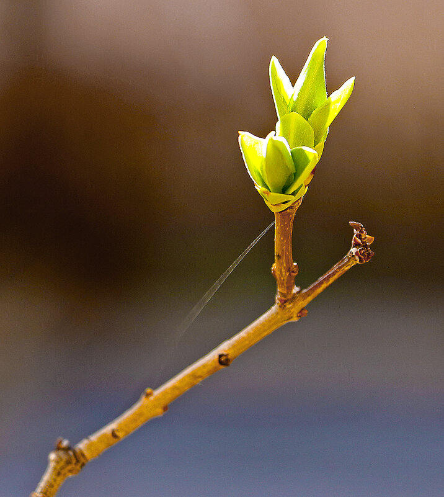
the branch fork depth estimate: 12.9 cm
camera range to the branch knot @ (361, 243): 12.6 cm
